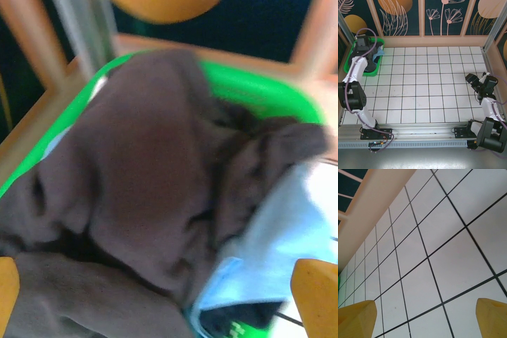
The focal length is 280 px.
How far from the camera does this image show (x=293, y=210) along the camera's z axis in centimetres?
19.9

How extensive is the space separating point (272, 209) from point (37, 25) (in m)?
0.283

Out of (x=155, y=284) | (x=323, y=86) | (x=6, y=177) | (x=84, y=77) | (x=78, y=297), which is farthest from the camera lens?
(x=84, y=77)

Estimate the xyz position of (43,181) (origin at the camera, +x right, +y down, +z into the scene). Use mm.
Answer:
(-90, 9, 193)

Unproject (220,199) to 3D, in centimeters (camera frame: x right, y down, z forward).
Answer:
(4.1, 2.4, 22.7)

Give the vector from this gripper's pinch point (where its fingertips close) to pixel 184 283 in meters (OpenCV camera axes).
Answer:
(0.015, 0.045, 0.101)

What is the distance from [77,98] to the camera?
1.030 ft

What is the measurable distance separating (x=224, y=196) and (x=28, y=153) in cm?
21.4

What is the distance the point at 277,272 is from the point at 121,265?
0.103 m

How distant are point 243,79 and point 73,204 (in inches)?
9.46

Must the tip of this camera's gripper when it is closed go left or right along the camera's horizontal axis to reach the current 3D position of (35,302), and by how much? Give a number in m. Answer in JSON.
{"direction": "left", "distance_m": 0.072}

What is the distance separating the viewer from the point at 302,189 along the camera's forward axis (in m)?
0.206

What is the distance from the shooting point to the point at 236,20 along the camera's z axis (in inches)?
11.31

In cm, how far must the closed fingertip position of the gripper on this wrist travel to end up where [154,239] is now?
10.1

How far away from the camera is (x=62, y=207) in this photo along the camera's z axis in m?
0.187

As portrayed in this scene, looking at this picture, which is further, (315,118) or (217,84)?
(217,84)

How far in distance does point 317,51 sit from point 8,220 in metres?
0.318

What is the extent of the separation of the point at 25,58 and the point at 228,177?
0.768 ft

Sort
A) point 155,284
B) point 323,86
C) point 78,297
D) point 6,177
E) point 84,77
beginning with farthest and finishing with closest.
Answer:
point 84,77
point 323,86
point 6,177
point 155,284
point 78,297

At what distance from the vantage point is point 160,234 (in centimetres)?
19.5

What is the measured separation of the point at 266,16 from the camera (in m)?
0.274

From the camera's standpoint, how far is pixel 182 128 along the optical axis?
8.75 inches

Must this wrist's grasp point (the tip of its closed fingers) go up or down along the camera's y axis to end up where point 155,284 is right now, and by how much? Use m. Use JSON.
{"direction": "down", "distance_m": 0.042}

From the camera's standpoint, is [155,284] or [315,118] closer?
[155,284]

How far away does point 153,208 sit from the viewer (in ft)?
0.646

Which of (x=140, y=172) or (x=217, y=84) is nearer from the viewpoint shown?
(x=140, y=172)

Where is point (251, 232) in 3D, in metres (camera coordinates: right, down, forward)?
(0.061, 0.047, 0.209)
